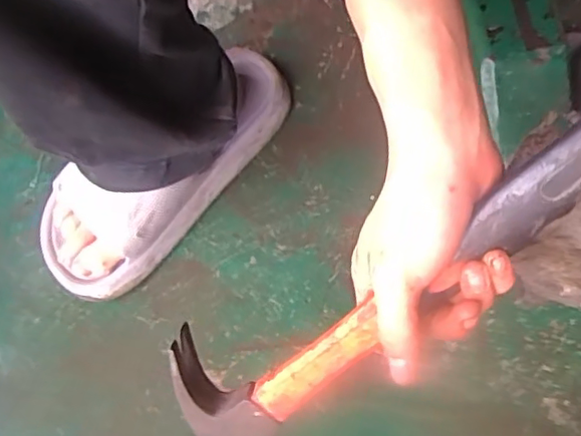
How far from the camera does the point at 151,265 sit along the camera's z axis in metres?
0.538

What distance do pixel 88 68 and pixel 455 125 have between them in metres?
0.206

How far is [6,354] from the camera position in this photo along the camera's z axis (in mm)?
530

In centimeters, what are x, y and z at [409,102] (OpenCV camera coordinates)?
(5.7, -5.4, 28.0)

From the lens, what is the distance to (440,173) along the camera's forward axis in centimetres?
26.8

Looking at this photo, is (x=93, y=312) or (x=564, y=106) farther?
(x=93, y=312)

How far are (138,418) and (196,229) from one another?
0.569 feet

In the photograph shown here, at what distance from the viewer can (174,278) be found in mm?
540

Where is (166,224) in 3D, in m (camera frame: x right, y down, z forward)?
(-0.107, 0.006, 0.523)

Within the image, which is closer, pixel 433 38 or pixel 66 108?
pixel 433 38

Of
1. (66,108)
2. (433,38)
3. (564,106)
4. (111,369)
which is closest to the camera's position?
(433,38)

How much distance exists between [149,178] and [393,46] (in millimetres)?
234

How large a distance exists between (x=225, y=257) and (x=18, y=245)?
0.193 meters

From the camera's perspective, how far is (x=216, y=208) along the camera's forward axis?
565mm

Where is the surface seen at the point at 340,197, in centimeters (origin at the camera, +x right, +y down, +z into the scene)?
(4.7, -1.8, 54.9)

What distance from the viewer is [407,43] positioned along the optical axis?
0.911 feet

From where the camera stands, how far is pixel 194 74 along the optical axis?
459 millimetres

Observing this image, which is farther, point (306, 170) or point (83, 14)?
point (306, 170)

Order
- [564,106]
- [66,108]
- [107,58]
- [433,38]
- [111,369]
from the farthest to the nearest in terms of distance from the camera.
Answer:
[111,369] → [564,106] → [107,58] → [66,108] → [433,38]

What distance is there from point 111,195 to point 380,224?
0.292 meters

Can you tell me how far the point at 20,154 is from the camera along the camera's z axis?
597mm

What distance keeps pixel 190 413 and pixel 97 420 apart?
20.1 centimetres

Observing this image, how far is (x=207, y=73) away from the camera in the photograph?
476 millimetres
